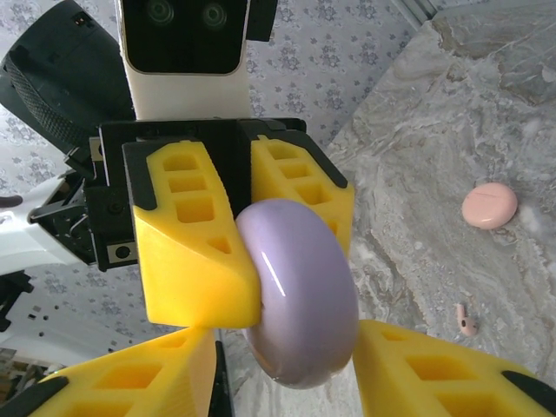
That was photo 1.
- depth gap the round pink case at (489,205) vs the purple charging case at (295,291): 258 millimetres.
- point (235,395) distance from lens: 527 millimetres.
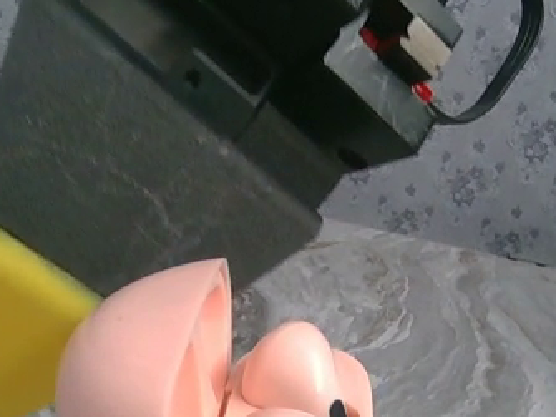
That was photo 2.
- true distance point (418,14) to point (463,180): 621 millimetres.
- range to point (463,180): 706 millimetres.
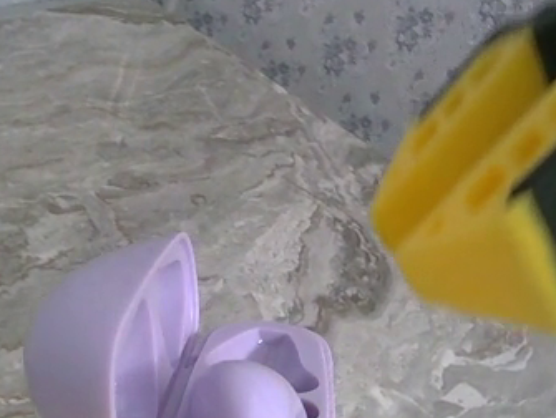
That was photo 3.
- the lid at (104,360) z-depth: 64 millimetres.
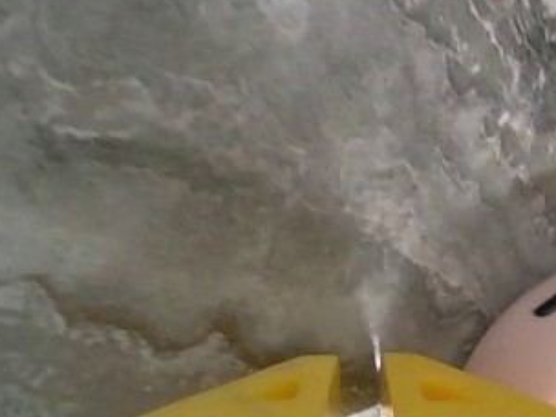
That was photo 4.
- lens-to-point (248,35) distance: 79 millimetres.
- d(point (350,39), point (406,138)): 15 millimetres.
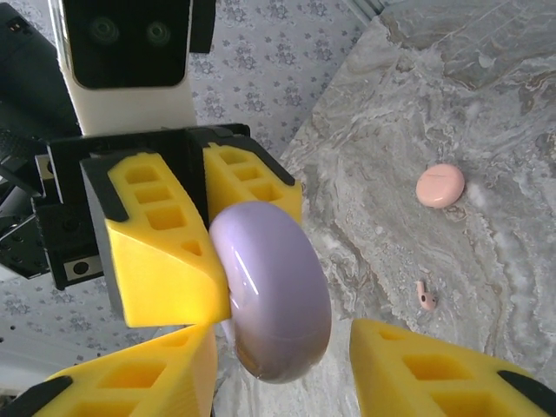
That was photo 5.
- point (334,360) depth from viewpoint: 378 millimetres.
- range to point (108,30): 113 millimetres.
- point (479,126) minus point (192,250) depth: 272 millimetres.
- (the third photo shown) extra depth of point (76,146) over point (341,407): 91 millimetres.
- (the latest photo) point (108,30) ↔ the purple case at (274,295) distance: 104 millimetres.
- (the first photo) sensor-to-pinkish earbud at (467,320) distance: 298 millimetres.
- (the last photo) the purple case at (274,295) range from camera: 80 millimetres.
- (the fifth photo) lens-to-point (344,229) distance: 462 millimetres.
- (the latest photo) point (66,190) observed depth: 129 millimetres.
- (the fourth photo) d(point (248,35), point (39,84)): 22 millimetres.
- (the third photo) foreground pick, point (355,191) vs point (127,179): Point (127,179).
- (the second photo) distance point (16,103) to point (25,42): 9 millimetres.
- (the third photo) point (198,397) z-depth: 75 millimetres.
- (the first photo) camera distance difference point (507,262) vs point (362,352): 226 millimetres.
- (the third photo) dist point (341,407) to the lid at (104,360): 350 millimetres.
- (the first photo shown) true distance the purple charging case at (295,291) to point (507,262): 316 millimetres.
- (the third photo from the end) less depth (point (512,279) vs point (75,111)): Point (512,279).
